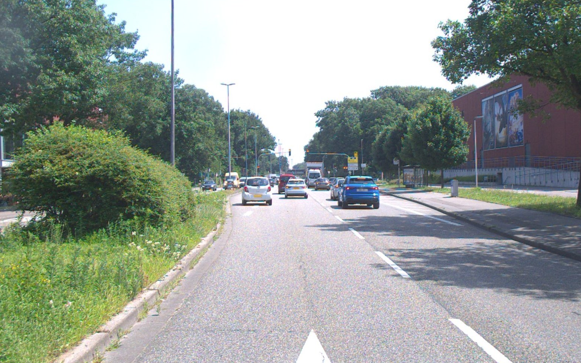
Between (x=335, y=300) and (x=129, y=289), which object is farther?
(x=335, y=300)

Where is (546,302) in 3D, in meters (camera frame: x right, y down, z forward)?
(3.14, 1.42, 7.32)

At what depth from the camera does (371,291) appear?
26.1 feet

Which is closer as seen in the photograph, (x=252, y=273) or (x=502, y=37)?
(x=252, y=273)

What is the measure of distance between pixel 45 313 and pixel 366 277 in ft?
17.2

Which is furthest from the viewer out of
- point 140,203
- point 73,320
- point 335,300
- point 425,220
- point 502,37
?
point 425,220

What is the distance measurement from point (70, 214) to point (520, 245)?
9830 millimetres

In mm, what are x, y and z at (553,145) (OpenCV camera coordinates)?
(25295, -3289, 57390)

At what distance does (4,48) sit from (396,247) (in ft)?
88.1

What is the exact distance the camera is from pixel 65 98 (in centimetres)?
3530

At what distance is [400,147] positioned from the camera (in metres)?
68.8

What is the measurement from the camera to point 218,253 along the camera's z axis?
1194 cm

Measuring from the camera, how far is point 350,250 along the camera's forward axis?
12519mm

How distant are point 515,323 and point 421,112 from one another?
57174mm

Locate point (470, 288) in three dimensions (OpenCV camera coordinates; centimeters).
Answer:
(249, 141, 830)

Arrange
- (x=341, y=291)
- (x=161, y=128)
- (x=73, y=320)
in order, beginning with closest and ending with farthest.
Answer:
(x=73, y=320), (x=341, y=291), (x=161, y=128)

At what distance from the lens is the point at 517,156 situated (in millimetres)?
66770

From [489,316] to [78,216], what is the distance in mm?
7814

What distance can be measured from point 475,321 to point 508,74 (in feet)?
58.5

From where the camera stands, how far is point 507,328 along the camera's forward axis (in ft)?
20.1

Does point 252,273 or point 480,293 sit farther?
point 252,273

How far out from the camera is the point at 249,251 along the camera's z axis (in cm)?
1234

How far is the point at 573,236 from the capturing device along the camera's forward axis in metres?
14.1
